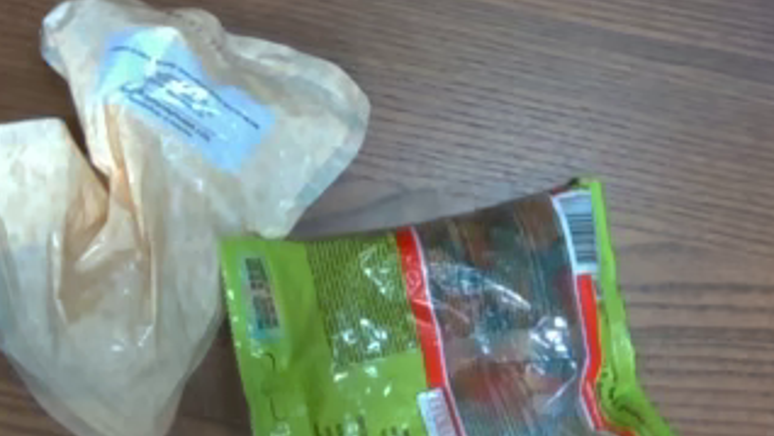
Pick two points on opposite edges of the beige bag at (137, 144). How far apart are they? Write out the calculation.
Actual size ≈ 16.0 cm
Edges: (0, 347), (219, 25)
Size in pixels = √((219 − 0)² + (347 − 25)²) = 389 px
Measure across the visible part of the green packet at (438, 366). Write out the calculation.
Actual size ≈ 17.3 cm
Edges: (252, 409), (625, 324)
Size in pixels = √((625 − 252)² + (409 − 324)²) = 383 px
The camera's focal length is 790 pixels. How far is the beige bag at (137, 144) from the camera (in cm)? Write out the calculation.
Depth = focal length × actual size ÷ size in pixels = 790 × 16.0 ÷ 389 = 32.5 cm
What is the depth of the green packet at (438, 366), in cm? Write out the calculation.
Depth = focal length × actual size ÷ size in pixels = 790 × 17.3 ÷ 383 = 35.7 cm
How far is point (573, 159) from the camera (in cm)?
37.5
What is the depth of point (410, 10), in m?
0.366
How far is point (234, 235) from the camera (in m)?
0.343
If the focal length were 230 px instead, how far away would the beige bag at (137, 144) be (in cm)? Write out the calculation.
Depth = focal length × actual size ÷ size in pixels = 230 × 16.0 ÷ 389 = 9.5 cm
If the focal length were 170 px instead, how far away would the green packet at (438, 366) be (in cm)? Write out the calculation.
Depth = focal length × actual size ÷ size in pixels = 170 × 17.3 ÷ 383 = 7.7 cm
